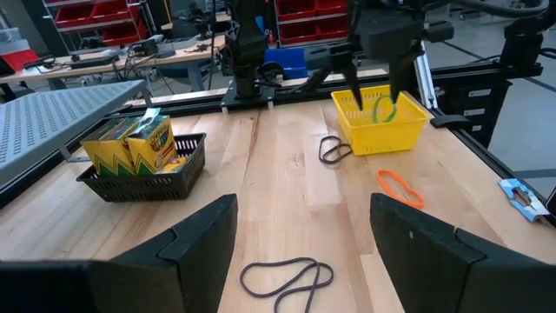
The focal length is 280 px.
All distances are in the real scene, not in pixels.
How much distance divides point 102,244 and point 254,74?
44.8 centimetres

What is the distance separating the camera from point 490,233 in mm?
279

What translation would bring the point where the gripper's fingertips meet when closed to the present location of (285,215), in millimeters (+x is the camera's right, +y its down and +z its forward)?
(-4, 49, 233)

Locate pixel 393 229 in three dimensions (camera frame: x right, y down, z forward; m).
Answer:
(0.035, 0.022, 0.087)

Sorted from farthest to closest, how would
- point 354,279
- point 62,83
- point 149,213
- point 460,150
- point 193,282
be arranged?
point 62,83
point 460,150
point 149,213
point 354,279
point 193,282

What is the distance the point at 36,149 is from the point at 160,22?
4.133 meters

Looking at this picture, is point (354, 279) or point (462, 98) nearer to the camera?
point (354, 279)

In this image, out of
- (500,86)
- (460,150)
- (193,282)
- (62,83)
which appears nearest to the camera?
(193,282)

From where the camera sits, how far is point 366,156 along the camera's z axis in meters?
0.426

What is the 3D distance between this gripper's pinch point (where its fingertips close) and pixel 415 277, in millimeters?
45

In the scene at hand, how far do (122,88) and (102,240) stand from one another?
227 mm

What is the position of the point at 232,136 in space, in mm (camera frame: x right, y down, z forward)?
(-92, -43, 544)

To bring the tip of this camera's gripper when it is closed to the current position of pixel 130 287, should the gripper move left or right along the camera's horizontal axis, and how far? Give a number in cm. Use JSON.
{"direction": "left", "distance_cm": 3.3}

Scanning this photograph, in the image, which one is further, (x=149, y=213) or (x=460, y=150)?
(x=460, y=150)

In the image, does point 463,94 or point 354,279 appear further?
point 463,94

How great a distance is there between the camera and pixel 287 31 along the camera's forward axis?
366.0cm

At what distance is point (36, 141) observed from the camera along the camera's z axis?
28.8 centimetres

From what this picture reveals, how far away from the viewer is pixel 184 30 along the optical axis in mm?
2242

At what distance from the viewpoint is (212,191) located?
1.321 ft

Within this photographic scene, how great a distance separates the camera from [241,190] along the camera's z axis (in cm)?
39.5

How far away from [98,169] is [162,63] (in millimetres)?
1542

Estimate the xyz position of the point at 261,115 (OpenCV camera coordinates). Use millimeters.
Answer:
(-42, -96, 619)

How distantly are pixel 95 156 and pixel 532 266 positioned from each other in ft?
1.436

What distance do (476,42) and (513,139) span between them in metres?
2.121

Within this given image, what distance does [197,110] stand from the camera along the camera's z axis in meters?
0.674

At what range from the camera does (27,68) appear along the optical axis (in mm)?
2002

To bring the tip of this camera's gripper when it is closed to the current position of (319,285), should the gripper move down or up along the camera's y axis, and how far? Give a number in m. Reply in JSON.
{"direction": "down", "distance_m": 0.097}
